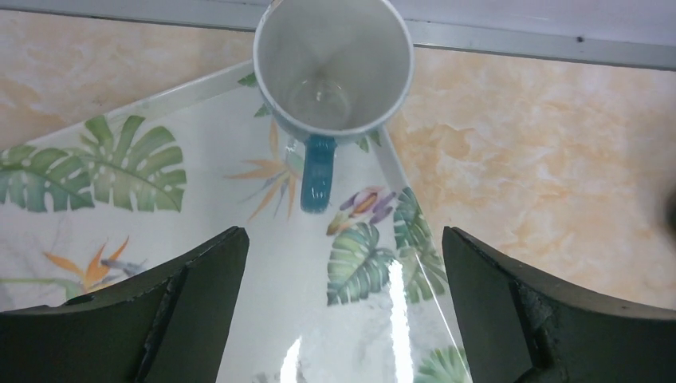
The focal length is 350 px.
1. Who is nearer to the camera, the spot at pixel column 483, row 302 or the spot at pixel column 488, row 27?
spot at pixel column 483, row 302
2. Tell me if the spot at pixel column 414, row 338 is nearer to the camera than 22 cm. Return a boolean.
False
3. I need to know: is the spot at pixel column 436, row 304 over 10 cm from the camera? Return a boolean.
True
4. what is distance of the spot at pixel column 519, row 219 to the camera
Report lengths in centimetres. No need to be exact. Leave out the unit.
30
